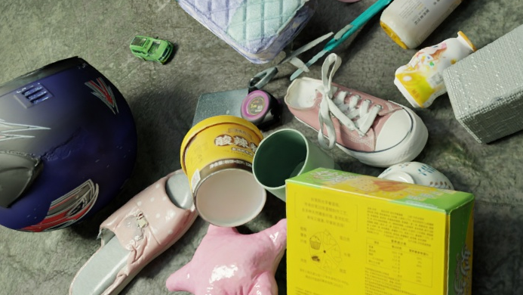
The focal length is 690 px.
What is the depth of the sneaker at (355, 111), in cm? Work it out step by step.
Edge pixels: (299, 77), (411, 160)
Physical span across the line of sight: about 18.4 cm
Span in the image = sqrt((411 - 299)^2 + (160 - 77)^2) = 139 px
Depth = focal length * physical span / span in the image = 690 * 18.4 / 139 = 91.3 cm
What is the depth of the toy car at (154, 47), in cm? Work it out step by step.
Edge pixels: (129, 45), (172, 53)
Physical span across the line of sight: about 7.8 cm
Span in the image = sqrt((172 - 129)^2 + (53 - 45)^2) = 44 px
Depth = focal length * physical span / span in the image = 690 * 7.8 / 44 = 122.3 cm
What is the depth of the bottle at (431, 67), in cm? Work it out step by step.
Edge pixels: (403, 96), (469, 39)
Physical span across the line of sight: about 11.2 cm
Span in the image = sqrt((469 - 403)^2 + (96 - 39)^2) = 87 px
Depth = focal length * physical span / span in the image = 690 * 11.2 / 87 = 88.8 cm
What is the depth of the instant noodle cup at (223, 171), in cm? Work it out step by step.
Edge pixels: (223, 114), (223, 227)
Physical span across the line of sight: about 15.0 cm
Span in the image = 227 - 114 = 113 px
Depth = focal length * physical span / span in the image = 690 * 15.0 / 113 = 91.6 cm
